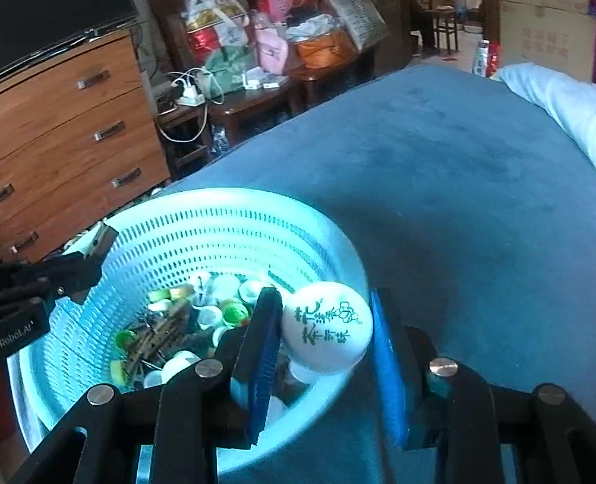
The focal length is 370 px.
Find the distance between the white printed cap at pixel <327, 328> and the camera.
Options: 6.5 centimetres | 22.5 centimetres | 12.1 centimetres | 3.5 centimetres
-> 12.1 centimetres
The surface at <280, 385>: how much farther than the surface at <138, 409>?
Options: 12.6 centimetres | 26.5 centimetres | 6.0 centimetres | 2.8 centimetres
-> 26.5 centimetres
Please report the distance between the lens and the surface at <428, 258>.
Options: 97.4 centimetres | 23.0 centimetres | 11.1 centimetres | 47.3 centimetres
-> 47.3 centimetres
How far is the white printed cap at pixel <327, 328> from the surface at <309, 303>?
-> 1.1 centimetres
The surface at <464, 136> and the surface at <232, 258>: which is further from the camera?
Options: the surface at <232, 258> | the surface at <464, 136>
-> the surface at <464, 136>
Check which of the surface at <309, 303> and the surface at <144, 365> is farther from the camera.
Options: the surface at <309, 303> | the surface at <144, 365>
-> the surface at <144, 365>
